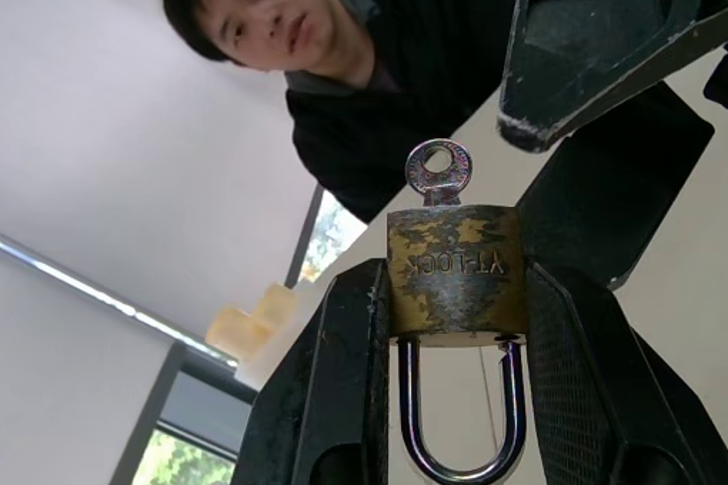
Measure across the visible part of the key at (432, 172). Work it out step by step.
Physical size ≈ 1.3 cm
Edges: (406, 172), (471, 172)
Size in the image = 471 - 406 = 65 px
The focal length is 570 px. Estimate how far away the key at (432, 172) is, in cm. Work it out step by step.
Depth = focal length * physical size / size in the image = 570 * 1.3 / 65 = 11.4 cm
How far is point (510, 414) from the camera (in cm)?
10.2
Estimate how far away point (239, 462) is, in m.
0.060
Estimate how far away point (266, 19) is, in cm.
80.1
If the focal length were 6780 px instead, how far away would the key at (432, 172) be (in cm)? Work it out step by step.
Depth = focal length * physical size / size in the image = 6780 * 1.3 / 65 = 135.6 cm
